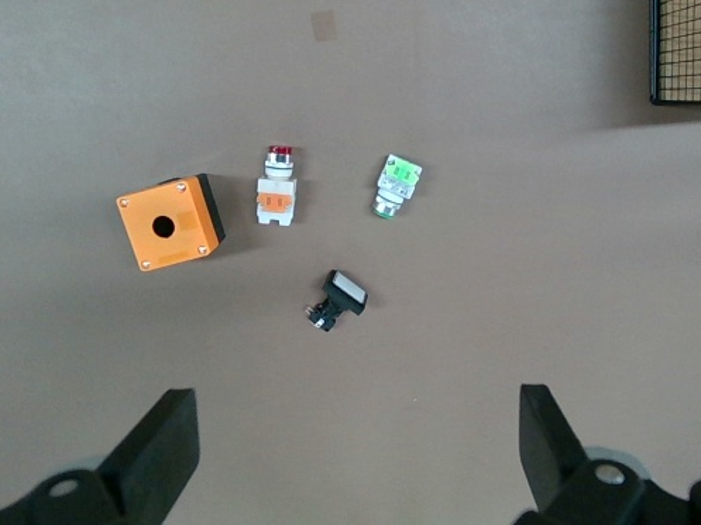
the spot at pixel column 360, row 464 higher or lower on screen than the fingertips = lower
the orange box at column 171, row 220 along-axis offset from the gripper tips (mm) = 374
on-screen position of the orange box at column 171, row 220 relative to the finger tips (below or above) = above
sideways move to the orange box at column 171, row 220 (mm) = left 212
